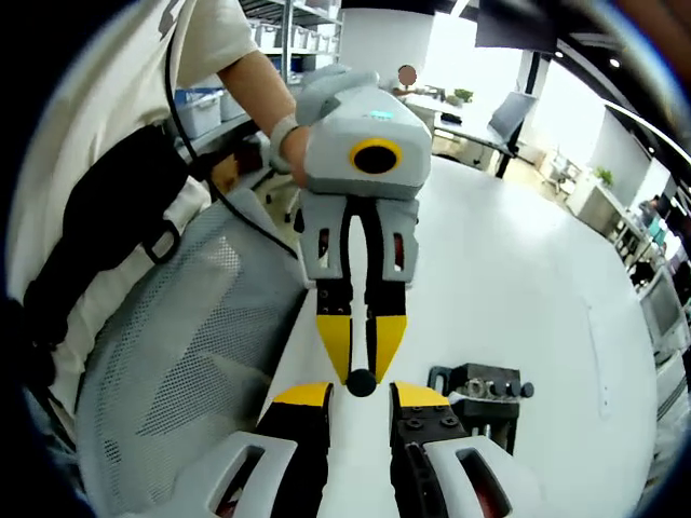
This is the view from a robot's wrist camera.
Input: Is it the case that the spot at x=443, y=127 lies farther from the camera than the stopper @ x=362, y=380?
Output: Yes.
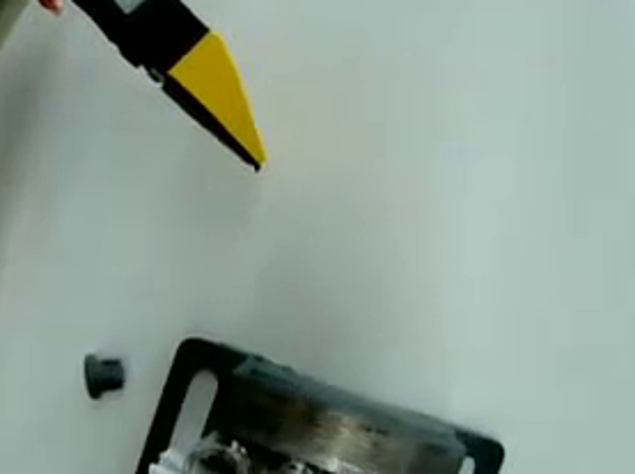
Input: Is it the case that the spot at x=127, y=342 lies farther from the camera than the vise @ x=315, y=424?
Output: Yes.
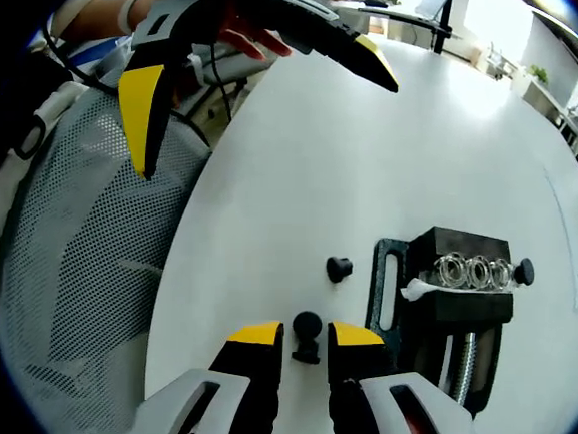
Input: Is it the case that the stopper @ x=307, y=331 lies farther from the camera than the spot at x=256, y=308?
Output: No.
